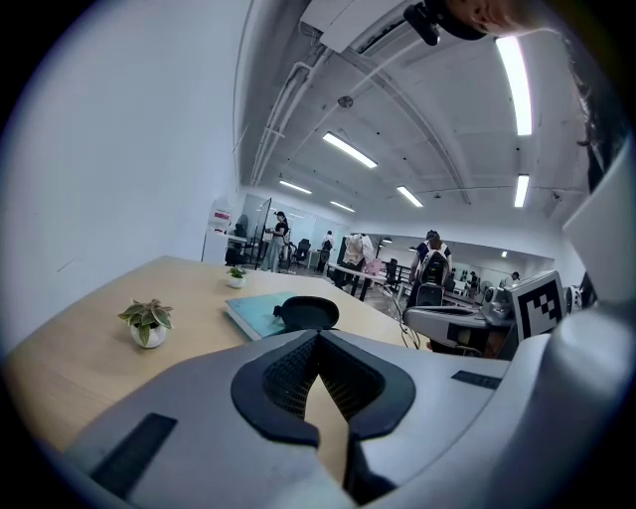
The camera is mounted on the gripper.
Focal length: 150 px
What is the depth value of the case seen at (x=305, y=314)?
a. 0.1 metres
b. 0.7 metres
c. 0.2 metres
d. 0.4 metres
d
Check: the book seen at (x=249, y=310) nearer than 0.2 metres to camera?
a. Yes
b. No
b
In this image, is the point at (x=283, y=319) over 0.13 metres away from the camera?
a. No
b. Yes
b
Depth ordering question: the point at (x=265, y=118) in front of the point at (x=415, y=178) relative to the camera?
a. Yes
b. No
a
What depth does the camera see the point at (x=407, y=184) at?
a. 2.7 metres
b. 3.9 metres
b
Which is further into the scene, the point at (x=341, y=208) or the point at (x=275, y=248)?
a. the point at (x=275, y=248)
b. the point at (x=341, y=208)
b
